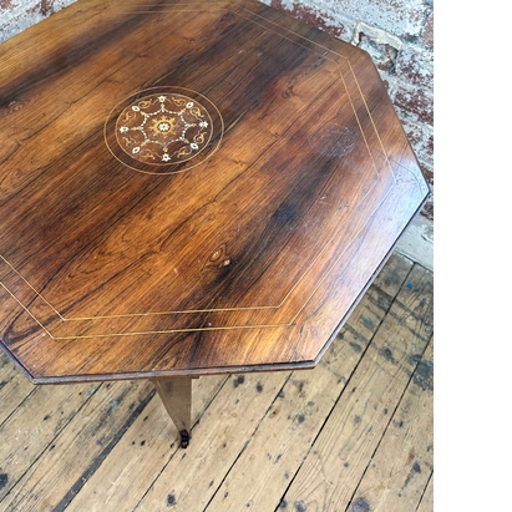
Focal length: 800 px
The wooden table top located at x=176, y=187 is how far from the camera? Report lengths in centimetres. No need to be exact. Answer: about 141 cm
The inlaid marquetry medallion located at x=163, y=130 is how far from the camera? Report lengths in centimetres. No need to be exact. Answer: about 150 cm
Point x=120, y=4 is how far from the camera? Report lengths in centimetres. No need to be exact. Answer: about 172 cm
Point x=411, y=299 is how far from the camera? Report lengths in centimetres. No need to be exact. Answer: about 202 cm
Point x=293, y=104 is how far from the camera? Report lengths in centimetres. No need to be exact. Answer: about 153 cm
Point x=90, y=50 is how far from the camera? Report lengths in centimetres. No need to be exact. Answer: about 162 cm
